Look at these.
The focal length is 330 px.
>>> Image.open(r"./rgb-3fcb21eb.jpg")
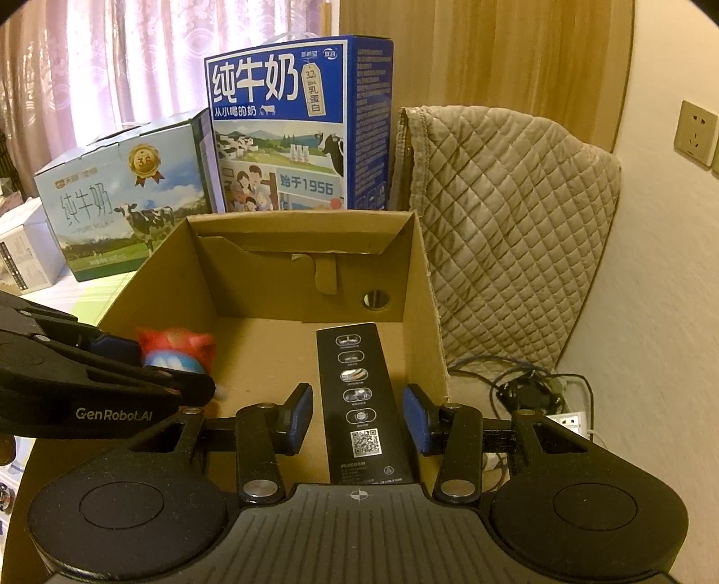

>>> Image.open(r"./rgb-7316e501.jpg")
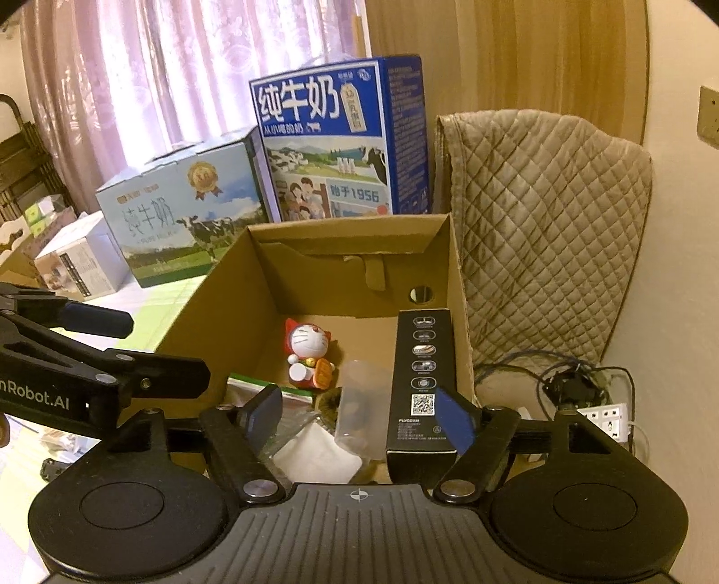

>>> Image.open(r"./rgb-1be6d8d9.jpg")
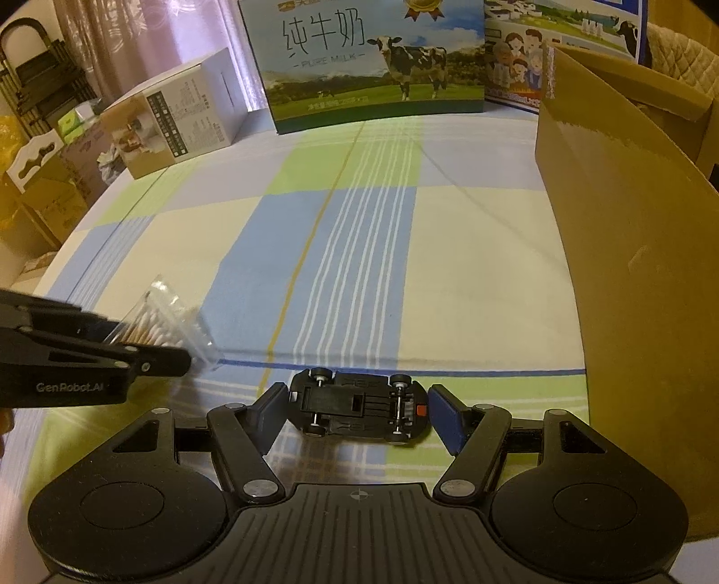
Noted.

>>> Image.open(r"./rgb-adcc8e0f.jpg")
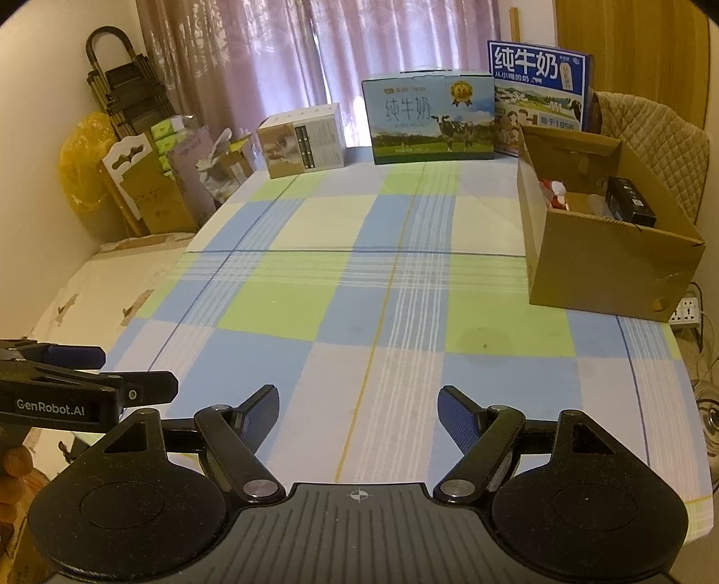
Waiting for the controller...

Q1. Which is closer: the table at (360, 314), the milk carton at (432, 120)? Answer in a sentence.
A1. The table is nearer.

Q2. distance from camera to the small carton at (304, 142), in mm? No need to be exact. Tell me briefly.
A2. About 683mm from the camera.

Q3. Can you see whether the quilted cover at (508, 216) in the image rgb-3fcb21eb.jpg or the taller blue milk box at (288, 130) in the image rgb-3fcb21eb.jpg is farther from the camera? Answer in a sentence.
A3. The farther one is the quilted cover.

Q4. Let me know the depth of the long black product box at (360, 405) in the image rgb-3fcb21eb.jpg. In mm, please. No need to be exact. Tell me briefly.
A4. Close to 196mm.

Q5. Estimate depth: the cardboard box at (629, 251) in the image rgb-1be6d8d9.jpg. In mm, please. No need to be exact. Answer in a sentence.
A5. I'd estimate 111mm.

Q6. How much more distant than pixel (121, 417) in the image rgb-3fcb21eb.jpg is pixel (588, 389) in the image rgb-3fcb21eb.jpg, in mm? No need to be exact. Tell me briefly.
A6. By about 481mm.

